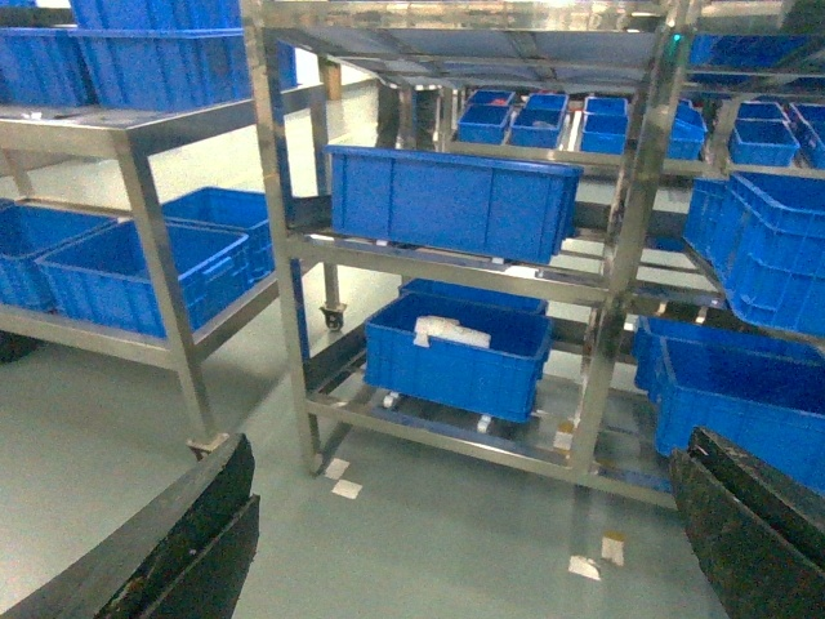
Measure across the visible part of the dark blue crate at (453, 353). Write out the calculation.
Actual span ≈ 41.7 cm
Edge pixels: (366, 337), (542, 371)
Apparent span = √((542 - 366)² + (371 - 337)²) = 179 px
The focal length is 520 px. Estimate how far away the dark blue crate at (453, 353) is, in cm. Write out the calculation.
Distance = focal length · actual span / apparent span = 520 · 41.7 / 179 = 121.1 cm
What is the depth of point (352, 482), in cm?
138.3
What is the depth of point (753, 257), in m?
0.726
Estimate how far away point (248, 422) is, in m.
1.573
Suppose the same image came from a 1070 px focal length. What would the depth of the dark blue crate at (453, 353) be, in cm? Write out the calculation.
Distance = focal length · actual span / apparent span = 1070 · 41.7 / 179 = 249.3 cm
